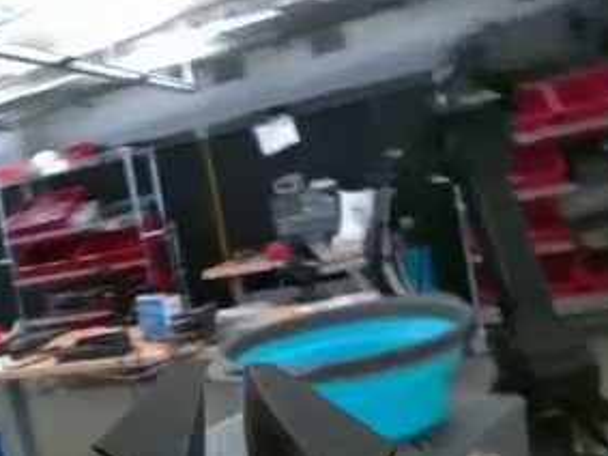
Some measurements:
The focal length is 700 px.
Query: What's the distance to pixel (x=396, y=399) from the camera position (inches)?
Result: 19.3 inches.
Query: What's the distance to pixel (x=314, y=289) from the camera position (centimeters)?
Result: 363.4 centimeters.
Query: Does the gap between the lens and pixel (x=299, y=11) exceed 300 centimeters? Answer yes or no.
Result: Yes.
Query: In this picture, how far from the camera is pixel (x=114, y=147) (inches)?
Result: 201.9 inches.
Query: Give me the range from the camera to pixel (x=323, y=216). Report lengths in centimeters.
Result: 466.7 centimeters.
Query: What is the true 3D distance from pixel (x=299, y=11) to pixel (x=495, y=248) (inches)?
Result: 179.5 inches.
